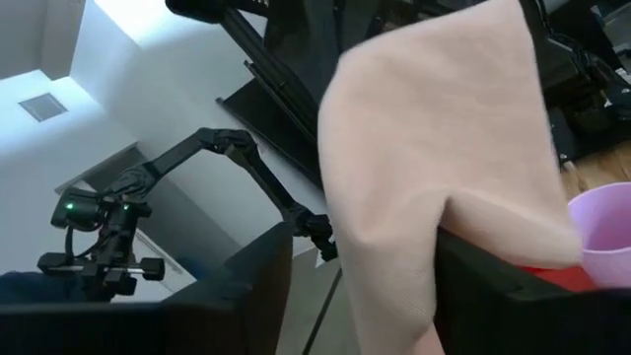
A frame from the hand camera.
The approach-axis offset between the TCP and the pink cup at pixel (601, 206) is 18.8 cm.
The sideways correction needed to align the end effector with the pink cup at pixel (601, 206) is 26.6 cm right.
